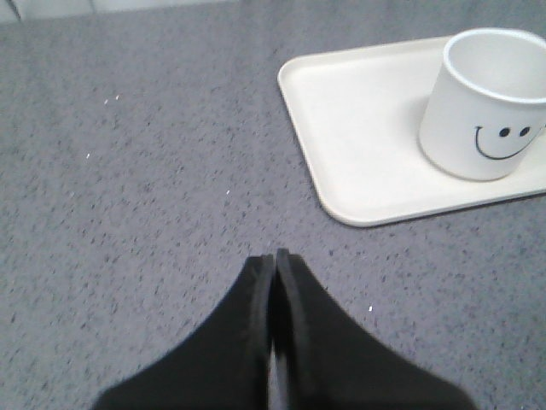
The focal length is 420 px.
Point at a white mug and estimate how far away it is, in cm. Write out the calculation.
Position in the image: (484, 119)
Endpoints: (467, 178), (511, 30)
Size in pixels = √((511 - 467)² + (178 - 30)²) = 154 px
True size ≈ 12.2 cm
Depth = focal length · true size / size in pixels = 420 · 12.2 / 154 = 33.3 cm
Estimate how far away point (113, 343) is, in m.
0.27
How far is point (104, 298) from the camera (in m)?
0.29
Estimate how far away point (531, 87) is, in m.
0.34
